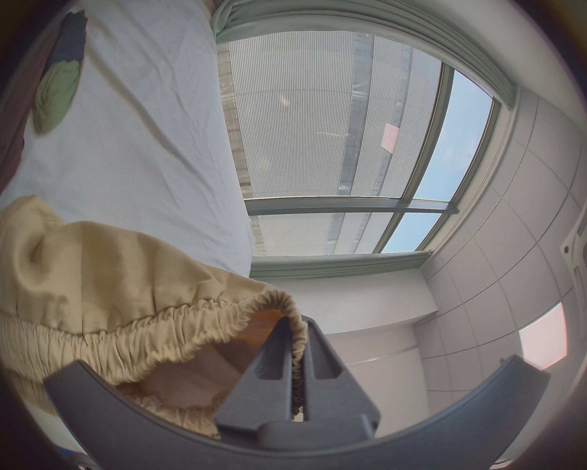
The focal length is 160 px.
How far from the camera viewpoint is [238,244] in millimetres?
1118

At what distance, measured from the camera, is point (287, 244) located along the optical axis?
1.84m

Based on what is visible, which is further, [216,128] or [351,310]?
[351,310]

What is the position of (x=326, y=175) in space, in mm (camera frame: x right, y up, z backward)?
(289, 527, -1333)

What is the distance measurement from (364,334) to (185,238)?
8.601 feet

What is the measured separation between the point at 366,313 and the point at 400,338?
107.2 centimetres

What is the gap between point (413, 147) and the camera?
3.608ft

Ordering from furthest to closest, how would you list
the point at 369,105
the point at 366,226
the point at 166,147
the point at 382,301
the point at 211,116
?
the point at 382,301
the point at 366,226
the point at 369,105
the point at 211,116
the point at 166,147

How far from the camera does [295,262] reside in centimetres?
188.0

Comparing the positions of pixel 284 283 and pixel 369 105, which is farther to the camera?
pixel 284 283

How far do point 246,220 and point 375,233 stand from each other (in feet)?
5.04

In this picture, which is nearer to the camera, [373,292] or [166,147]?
[166,147]

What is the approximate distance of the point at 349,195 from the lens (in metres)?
1.49

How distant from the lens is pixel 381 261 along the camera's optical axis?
6.588ft

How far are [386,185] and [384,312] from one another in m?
1.67

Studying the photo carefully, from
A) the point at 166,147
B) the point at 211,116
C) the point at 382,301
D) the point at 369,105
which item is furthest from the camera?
the point at 382,301

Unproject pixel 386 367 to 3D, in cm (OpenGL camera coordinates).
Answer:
(145.2, -206.1, -179.2)

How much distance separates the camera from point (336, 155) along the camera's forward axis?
1.20m

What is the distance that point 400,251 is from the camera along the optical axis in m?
2.22

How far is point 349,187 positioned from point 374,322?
5.718 feet

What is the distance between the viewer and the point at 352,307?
194.3 centimetres

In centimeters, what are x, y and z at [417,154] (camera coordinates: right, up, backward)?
(117.0, 75.5, -115.0)

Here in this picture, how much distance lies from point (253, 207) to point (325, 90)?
1101 mm
